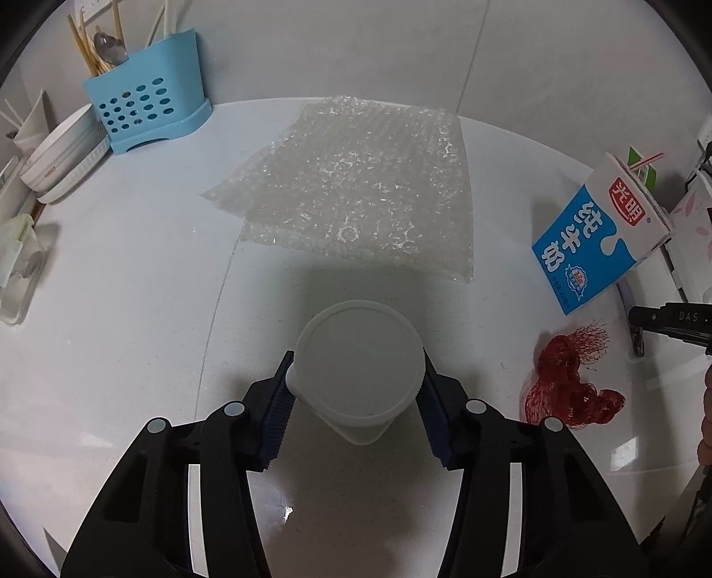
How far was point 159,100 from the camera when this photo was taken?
19.2cm

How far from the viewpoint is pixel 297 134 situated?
0.772 ft

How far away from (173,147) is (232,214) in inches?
6.59

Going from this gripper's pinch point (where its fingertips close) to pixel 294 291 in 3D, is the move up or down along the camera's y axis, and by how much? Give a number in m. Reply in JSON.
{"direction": "up", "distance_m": 0.035}

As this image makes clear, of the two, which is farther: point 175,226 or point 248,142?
point 248,142

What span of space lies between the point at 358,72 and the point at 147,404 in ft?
1.228

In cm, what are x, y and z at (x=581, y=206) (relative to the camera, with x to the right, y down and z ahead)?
(15.6, -5.9, 13.2)

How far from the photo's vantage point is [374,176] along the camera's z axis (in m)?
0.208

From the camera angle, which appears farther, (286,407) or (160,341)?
(160,341)

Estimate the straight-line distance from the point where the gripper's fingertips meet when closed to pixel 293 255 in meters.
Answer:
0.079

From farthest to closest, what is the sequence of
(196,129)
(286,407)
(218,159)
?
1. (196,129)
2. (218,159)
3. (286,407)

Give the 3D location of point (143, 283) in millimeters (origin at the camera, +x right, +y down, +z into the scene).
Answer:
(-149, -6, 153)

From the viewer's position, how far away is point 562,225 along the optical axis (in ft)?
0.504

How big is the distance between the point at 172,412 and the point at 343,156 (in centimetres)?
23.2

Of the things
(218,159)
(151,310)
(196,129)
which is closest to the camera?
(151,310)

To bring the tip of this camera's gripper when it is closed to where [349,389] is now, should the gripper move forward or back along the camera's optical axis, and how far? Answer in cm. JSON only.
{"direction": "back", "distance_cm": 6.2}

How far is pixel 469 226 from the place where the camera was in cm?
19.3

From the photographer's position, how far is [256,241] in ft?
0.570

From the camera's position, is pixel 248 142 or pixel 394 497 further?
pixel 248 142

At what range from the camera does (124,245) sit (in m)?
0.168

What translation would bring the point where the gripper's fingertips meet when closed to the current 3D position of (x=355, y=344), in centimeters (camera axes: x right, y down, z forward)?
(0.1, -2.0, -5.7)

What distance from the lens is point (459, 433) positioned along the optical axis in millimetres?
67

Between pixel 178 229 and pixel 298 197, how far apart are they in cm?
9.8

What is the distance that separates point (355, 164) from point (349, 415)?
8.06 inches

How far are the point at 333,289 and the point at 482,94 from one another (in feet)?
1.031

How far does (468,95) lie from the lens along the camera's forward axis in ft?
0.840

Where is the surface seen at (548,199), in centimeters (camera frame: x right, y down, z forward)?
(20.9, -9.9, 22.6)
